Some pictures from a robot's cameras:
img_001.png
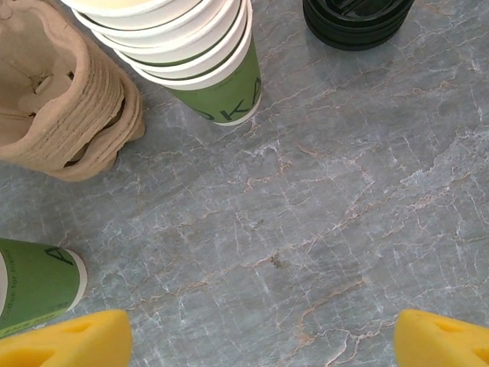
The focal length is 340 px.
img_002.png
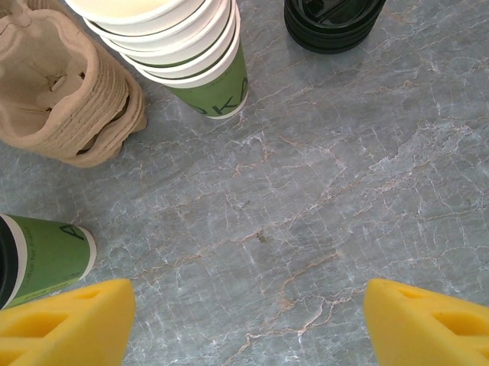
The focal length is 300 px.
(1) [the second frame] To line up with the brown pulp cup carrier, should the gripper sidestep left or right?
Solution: left
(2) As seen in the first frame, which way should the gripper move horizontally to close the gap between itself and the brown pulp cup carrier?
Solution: left
